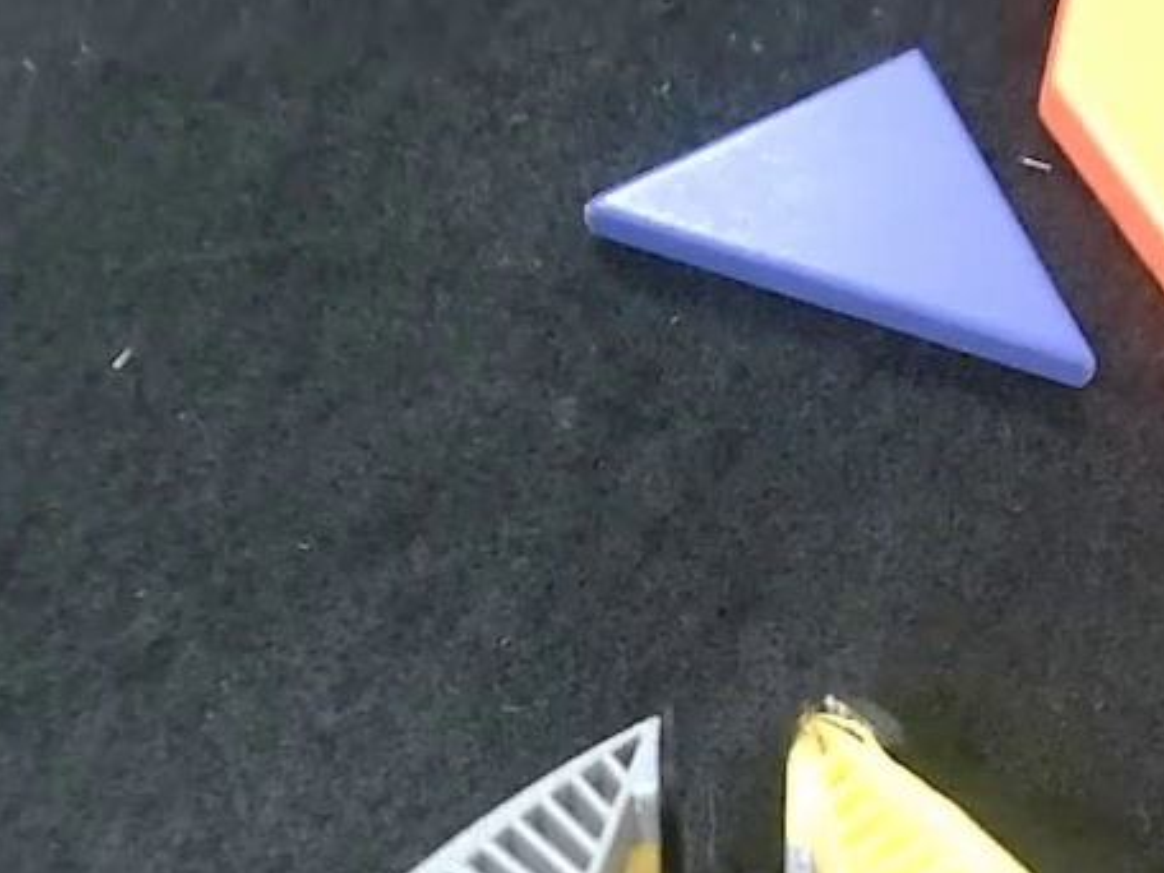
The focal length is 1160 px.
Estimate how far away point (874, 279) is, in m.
0.140
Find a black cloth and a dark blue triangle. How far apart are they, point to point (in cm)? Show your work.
Black cloth: at (440, 488), depth ≈ 14.7 cm
Dark blue triangle: at (853, 202), depth ≈ 14.1 cm
Offset in the image plane ≈ 6.2 cm
Depth offset = 14.7 - 14.1 = 0.6 cm
Distance = √(offset in the image plane² + depth offset²) = √(6.2² + 0.6²) = 6.2 cm
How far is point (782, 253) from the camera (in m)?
0.141
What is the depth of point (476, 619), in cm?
14.4
